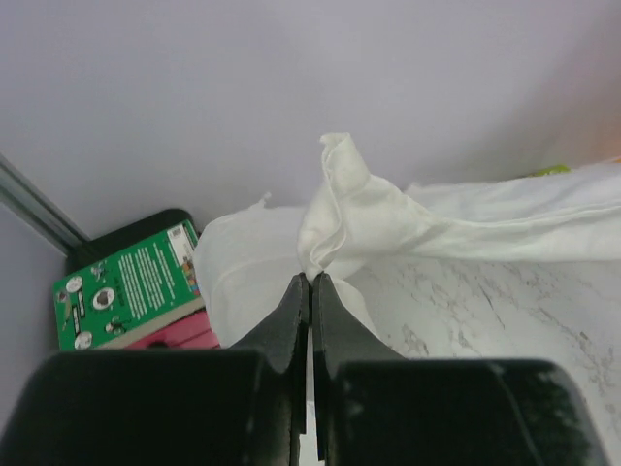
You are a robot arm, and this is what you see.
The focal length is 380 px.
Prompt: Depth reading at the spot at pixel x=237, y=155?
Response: 548 millimeters from the camera.

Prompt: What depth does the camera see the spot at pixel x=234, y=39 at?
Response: 419 millimeters from the camera.

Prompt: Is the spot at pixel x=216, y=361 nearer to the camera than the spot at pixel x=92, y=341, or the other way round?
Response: The closer one is the spot at pixel x=216, y=361.

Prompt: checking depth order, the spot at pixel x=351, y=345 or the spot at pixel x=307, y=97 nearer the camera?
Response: Going with the spot at pixel x=351, y=345.

